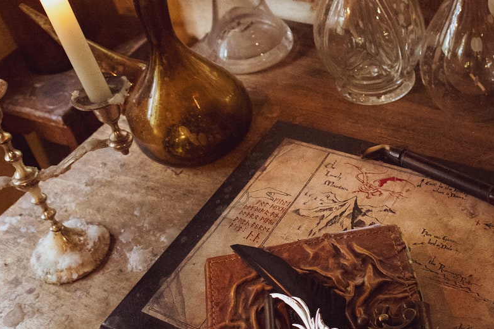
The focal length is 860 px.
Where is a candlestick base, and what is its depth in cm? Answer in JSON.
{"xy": [70, 252], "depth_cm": 107.7}
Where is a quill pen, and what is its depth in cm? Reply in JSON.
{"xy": [295, 284], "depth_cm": 90.2}
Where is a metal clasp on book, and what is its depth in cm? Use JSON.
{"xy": [394, 322], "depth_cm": 87.9}
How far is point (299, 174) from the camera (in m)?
1.123
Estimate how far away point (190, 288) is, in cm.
101.3
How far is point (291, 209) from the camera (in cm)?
108.1
